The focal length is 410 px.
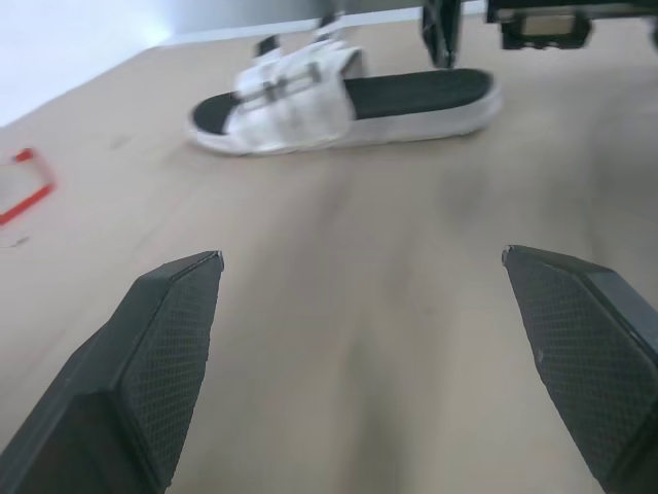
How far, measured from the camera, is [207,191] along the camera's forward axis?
0.325 m

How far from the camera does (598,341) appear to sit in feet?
0.220

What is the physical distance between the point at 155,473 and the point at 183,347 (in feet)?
0.069

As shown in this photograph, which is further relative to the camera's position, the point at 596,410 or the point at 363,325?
the point at 363,325

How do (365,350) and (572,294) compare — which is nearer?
(572,294)

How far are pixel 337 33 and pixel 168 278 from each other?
0.331 metres

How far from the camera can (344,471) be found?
0.154 m

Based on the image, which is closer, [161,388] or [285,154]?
[161,388]

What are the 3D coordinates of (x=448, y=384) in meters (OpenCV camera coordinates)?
(0.049, 0.059, 0.173)

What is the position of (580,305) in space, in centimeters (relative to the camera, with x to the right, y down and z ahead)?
(4.3, 1.0, 7.2)

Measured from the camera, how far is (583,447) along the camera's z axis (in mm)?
72

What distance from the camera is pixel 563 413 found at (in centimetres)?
7.7

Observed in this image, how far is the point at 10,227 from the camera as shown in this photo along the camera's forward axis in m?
0.333

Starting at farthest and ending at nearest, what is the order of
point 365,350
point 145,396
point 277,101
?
point 277,101 → point 365,350 → point 145,396

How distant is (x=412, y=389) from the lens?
175 millimetres

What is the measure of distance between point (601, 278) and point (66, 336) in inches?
10.34

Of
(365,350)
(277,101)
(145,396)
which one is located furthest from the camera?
(277,101)

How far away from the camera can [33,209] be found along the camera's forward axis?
1.151 ft

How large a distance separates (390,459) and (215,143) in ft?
0.911

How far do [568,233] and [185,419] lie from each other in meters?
0.214

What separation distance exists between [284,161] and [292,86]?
0.063m

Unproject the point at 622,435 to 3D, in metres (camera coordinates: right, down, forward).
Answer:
(0.044, 0.029, 0.063)

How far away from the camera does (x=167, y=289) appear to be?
7.1 cm
